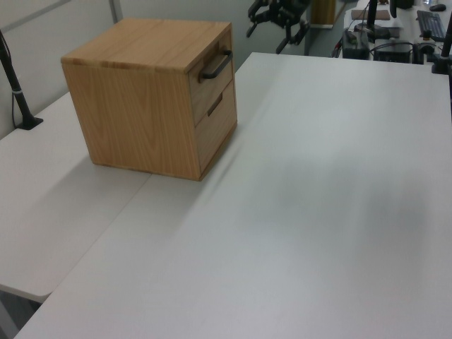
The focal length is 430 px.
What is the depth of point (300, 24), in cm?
104.8
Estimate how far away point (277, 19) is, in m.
1.033
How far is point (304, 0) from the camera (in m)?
0.973
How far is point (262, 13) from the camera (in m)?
1.044
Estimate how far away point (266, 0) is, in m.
1.007
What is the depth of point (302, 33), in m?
1.056
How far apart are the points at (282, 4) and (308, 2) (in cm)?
5.8
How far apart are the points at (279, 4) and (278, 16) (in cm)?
2.7
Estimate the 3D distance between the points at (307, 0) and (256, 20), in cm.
12.9
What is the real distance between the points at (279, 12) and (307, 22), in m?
0.079
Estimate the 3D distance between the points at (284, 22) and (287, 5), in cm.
5.9
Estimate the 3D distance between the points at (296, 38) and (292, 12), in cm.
8.6
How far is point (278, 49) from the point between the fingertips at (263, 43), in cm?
4.3
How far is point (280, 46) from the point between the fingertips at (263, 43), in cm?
4.5
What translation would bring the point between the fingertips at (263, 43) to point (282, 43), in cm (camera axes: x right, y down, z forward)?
4.8, 0.0, 0.0
